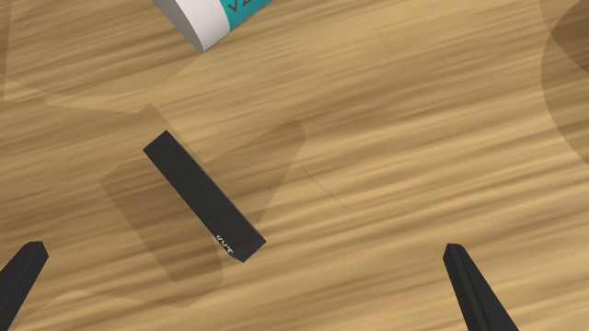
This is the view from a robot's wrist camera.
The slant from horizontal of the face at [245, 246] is 89 deg.
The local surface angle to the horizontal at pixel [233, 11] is 85 deg.
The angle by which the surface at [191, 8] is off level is 70 deg.
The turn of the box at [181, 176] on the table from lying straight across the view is 48 deg.
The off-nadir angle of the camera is 22 deg.
